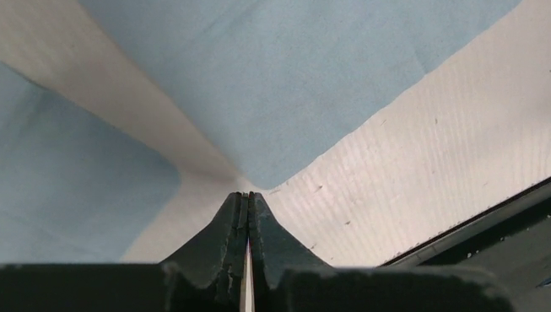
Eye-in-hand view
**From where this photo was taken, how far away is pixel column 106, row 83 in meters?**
0.127 m.

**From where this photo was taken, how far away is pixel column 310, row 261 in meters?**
0.078 m.

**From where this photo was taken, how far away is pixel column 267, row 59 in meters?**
0.138 m.

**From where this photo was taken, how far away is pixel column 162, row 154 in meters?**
0.145 m.

